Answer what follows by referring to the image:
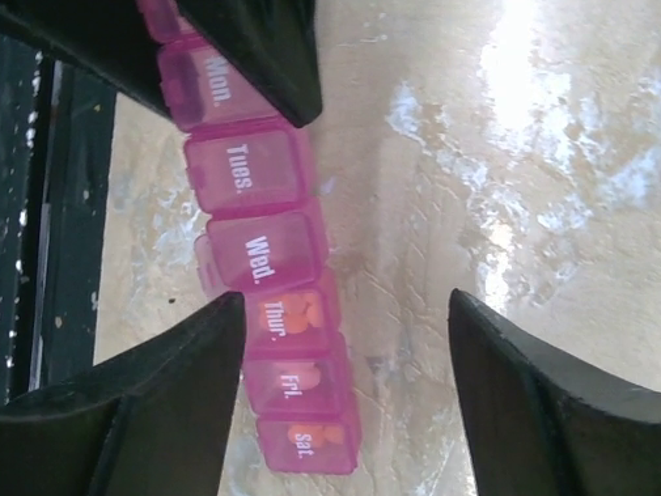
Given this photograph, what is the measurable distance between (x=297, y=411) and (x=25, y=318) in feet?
0.504

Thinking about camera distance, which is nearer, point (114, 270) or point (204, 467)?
point (204, 467)

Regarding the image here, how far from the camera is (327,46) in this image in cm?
23.4

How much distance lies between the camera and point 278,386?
199 mm

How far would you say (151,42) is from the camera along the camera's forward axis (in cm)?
16.2

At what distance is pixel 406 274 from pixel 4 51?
0.745ft

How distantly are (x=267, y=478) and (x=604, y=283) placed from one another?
171mm

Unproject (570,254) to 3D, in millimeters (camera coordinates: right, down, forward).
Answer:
(101, 3, 214)

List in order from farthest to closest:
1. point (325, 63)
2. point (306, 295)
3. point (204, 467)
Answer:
point (325, 63), point (306, 295), point (204, 467)

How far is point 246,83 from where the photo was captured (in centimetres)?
15.9

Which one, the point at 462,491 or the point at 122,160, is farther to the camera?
the point at 122,160

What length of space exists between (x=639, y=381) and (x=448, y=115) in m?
0.138

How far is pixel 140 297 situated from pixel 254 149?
0.119 m

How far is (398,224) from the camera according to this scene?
22.7cm

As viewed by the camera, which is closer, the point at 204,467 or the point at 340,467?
the point at 204,467

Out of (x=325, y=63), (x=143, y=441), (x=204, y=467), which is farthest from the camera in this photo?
(x=325, y=63)

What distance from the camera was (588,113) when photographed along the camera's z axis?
0.213 metres

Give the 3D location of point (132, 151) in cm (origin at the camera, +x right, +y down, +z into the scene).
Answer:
(-9.5, -4.7, 25.0)

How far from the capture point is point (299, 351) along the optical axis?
19.1 cm

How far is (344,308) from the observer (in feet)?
0.758

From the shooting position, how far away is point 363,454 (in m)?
0.229

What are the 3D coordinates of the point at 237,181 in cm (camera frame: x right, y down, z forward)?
(-3.1, -2.2, 17.1)

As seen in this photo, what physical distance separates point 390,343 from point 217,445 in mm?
116
